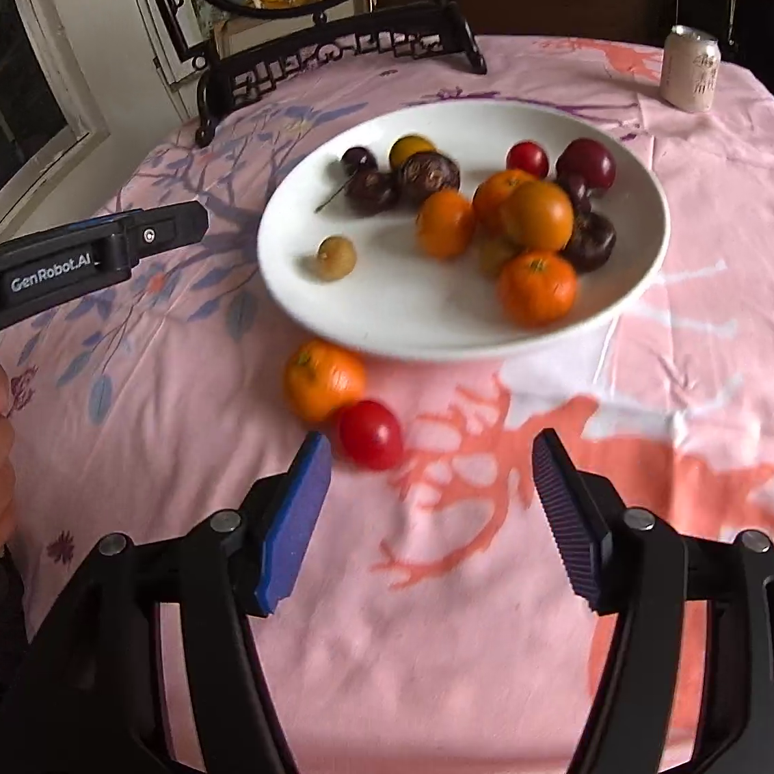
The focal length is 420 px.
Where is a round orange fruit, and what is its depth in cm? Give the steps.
Pixel: (538, 215)
Edges: (500, 211), (574, 219)
Span in pixels = √((574 − 500)² + (219 − 211)²) = 74 px
True span ≈ 3.7 cm
Depth = focal length × true span / span in pixels = 420 × 3.7 / 74 = 21.0 cm
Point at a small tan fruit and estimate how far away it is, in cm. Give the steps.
Pixel: (336, 257)
Edges: (322, 280), (347, 238)
Span in pixels = √((347 − 322)² + (280 − 238)²) = 49 px
True span ≈ 2.9 cm
Depth = focal length × true span / span in pixels = 420 × 2.9 / 49 = 24.9 cm
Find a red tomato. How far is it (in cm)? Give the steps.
Pixel: (370, 433)
Edges: (361, 400), (375, 470)
Span in pixels = √((375 − 361)² + (470 − 400)²) = 71 px
True span ≈ 3.1 cm
Depth = focal length × true span / span in pixels = 420 × 3.1 / 71 = 18.3 cm
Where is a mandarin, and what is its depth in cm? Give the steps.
Pixel: (325, 381)
Edges: (301, 344), (341, 407)
Span in pixels = √((341 − 301)² + (407 − 344)²) = 75 px
True span ≈ 3.4 cm
Depth = focal length × true span / span in pixels = 420 × 3.4 / 75 = 19.0 cm
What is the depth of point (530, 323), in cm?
19.8
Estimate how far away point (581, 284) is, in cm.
21.8
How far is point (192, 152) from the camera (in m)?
0.459
